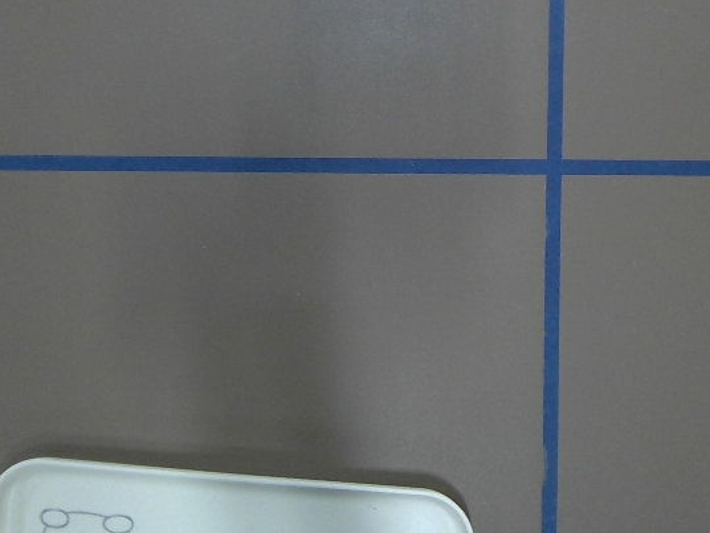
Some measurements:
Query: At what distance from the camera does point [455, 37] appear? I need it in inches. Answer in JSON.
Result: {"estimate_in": 15.5}
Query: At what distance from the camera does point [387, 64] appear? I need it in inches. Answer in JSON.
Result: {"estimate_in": 15.6}
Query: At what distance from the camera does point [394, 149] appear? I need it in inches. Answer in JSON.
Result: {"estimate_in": 15.6}
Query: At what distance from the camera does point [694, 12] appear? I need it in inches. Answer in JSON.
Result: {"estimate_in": 15.3}
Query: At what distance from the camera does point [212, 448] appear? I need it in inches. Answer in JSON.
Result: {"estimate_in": 15.8}
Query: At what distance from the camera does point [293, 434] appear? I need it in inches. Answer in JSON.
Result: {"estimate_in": 15.8}
